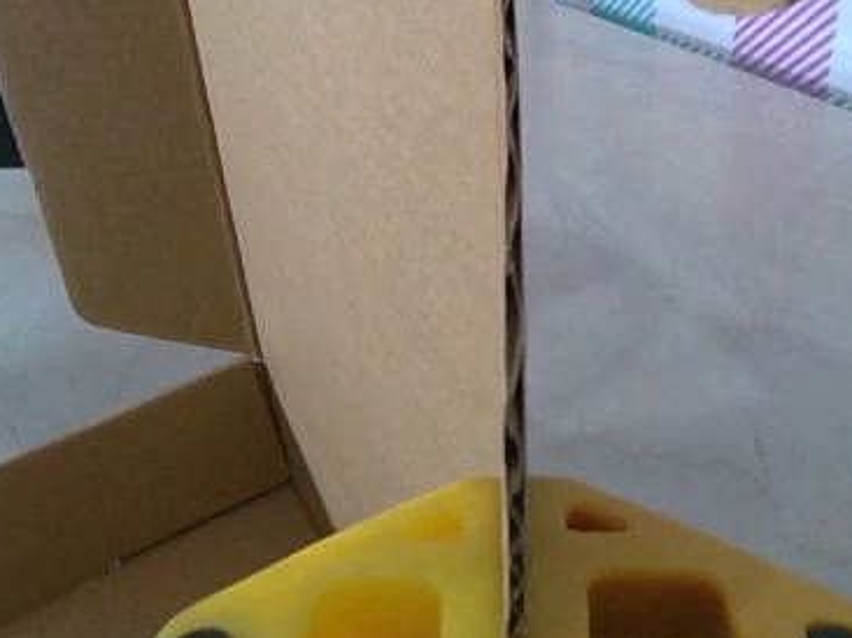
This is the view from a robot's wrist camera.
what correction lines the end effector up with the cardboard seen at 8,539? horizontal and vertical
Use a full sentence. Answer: Lining the jaws up with the cardboard seen at 8,539 requires a translation of 5.3in to the left and 4.7in down.
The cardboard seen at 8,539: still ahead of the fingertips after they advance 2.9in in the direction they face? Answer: yes
